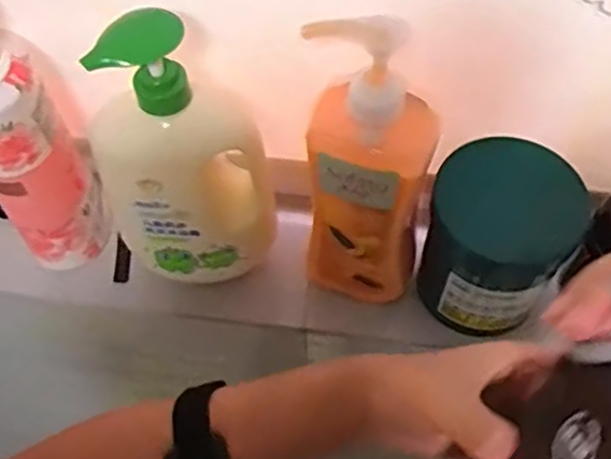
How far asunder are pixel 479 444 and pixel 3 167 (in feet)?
1.271

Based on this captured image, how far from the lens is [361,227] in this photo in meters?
0.523

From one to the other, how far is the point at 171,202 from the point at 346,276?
0.156 meters

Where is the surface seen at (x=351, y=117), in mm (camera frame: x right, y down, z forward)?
(30, -72, 444)

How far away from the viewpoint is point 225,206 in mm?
518

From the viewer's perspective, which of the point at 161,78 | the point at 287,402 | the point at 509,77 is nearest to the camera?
the point at 287,402

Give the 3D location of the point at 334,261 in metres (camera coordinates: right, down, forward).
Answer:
(0.023, 0.026, 0.565)

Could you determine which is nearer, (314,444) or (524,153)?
(314,444)

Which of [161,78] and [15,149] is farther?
[15,149]

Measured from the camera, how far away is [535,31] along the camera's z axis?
447 mm

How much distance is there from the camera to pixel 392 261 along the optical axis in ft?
1.802

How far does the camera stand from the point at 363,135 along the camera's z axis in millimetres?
454

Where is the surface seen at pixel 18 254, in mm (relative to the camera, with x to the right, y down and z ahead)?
(-268, 23, 648)

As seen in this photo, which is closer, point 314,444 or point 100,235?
point 314,444

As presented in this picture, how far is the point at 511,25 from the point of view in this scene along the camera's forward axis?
44.4 centimetres

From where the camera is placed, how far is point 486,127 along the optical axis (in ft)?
1.682

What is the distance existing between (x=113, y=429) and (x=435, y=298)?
28.8cm

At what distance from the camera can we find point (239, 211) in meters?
0.528

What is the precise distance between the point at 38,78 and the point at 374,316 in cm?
33.9

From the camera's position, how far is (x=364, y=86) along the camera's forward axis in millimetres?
426

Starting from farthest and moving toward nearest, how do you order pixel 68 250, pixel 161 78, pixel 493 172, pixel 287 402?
pixel 68 250 > pixel 493 172 > pixel 161 78 > pixel 287 402

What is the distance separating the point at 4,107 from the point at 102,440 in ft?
0.748

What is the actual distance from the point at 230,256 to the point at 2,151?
18.7cm
